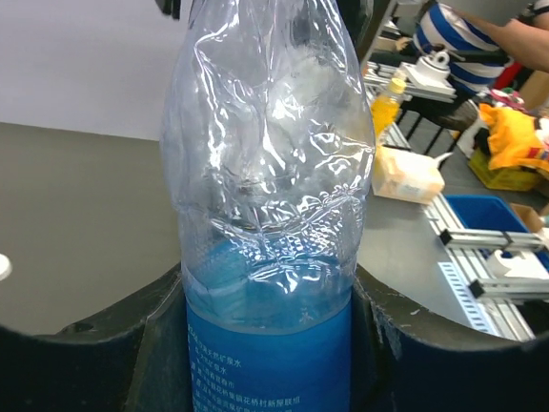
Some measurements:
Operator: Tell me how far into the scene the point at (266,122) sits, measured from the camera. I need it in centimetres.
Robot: 8.7 cm
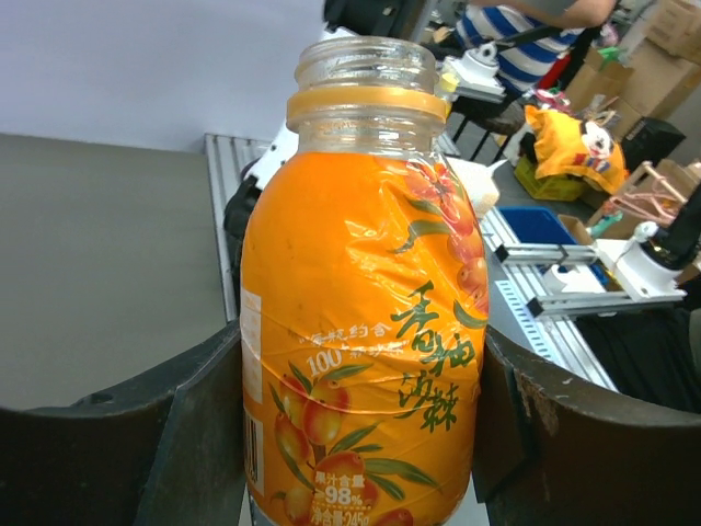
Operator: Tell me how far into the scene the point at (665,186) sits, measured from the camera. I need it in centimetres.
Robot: 215.7 cm
